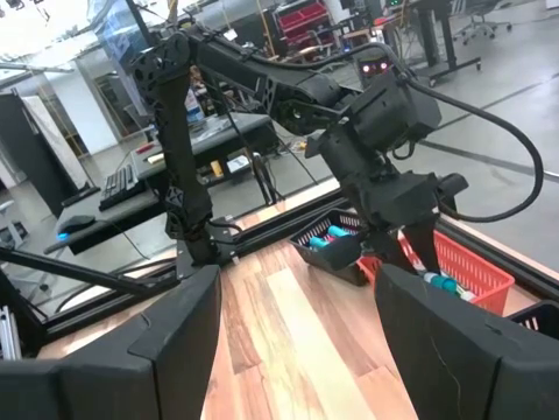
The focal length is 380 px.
Could you check which is nearer to the camera, point (298, 268) or point (78, 85)? -> point (298, 268)
How far apart, point to point, are point (48, 299) and point (260, 306)? -> 3.08 m
I need to know which of point (301, 270) and point (112, 193) is farther from the camera. -> point (112, 193)
